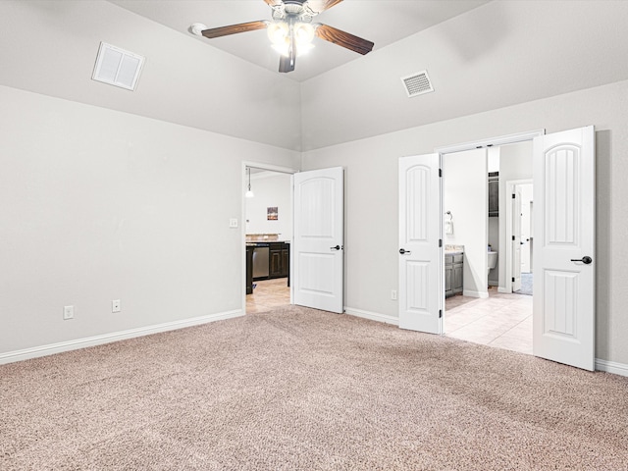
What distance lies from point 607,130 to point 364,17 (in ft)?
7.80

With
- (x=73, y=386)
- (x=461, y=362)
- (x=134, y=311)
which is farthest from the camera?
(x=134, y=311)

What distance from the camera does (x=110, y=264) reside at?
3.83 meters

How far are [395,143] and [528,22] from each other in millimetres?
1922

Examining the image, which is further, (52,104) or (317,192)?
(317,192)

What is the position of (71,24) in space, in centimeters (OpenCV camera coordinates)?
(-206, -179, 300)

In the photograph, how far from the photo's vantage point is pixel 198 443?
201cm

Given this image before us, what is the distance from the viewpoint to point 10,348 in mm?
3230

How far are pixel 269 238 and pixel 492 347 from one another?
6.87 meters

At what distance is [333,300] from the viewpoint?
5184 mm

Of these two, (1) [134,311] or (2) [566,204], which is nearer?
(2) [566,204]

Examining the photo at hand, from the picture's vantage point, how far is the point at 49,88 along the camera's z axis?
3.37 m

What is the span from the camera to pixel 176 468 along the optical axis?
1790 millimetres

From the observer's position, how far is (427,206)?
165 inches

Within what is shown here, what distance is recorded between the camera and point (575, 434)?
211 cm

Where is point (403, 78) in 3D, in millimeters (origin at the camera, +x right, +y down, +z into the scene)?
(993, -1742, 3914)

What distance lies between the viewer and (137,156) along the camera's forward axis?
13.3 ft

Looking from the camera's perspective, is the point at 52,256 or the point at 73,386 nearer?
the point at 73,386

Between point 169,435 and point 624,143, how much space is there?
4132 millimetres

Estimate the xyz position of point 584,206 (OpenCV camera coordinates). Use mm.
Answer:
(2357, -252, 3084)

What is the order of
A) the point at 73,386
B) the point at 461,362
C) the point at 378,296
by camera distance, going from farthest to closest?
the point at 378,296 → the point at 461,362 → the point at 73,386

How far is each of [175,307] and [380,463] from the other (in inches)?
129

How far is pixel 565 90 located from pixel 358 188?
8.31ft
